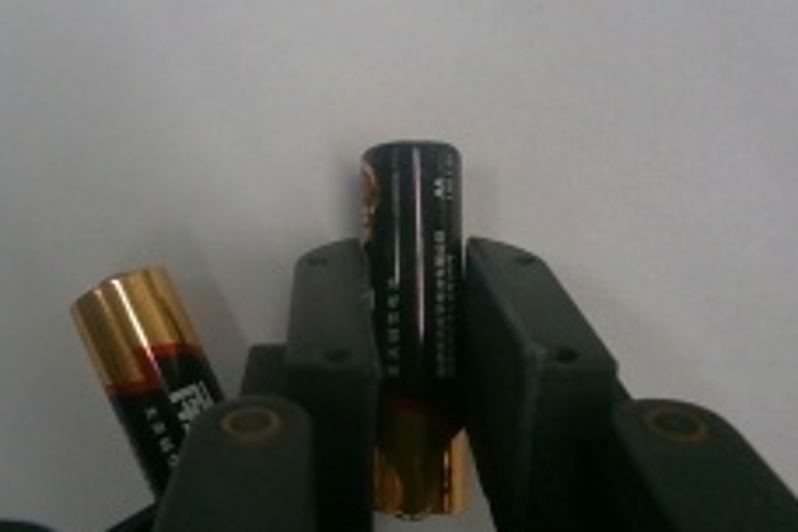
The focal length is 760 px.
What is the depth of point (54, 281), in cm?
11.5
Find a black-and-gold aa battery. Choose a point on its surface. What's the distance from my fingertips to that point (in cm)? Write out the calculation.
Where the fingertips would meet: at (401, 316), depth ≈ 11.2 cm
Black-and-gold aa battery: at (134, 323), depth ≈ 9.9 cm
Forward = object depth - fingertip depth = 9.9 - 11.2 = -1.3 cm
Right of the fingertips ≈ -3.6 cm
Down from the fingertips ≈ 0.0 cm
Distance = √(forward² + right² + down²) = √((-1.3)² + (-3.6)² + 0.0²) = 3.8 cm
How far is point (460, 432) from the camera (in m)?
0.092
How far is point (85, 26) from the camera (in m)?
0.121
